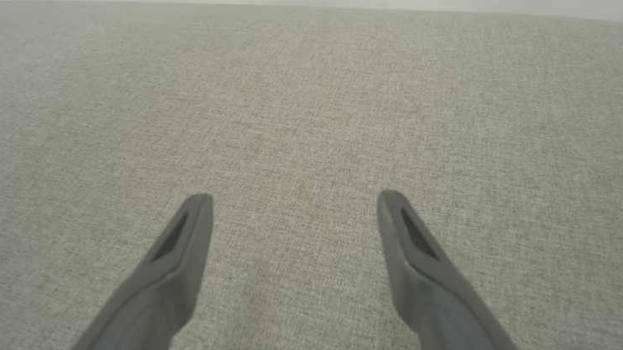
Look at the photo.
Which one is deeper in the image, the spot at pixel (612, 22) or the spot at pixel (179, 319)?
spot at pixel (612, 22)

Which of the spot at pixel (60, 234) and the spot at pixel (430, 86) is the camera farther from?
spot at pixel (430, 86)

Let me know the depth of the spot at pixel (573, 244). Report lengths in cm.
14.4

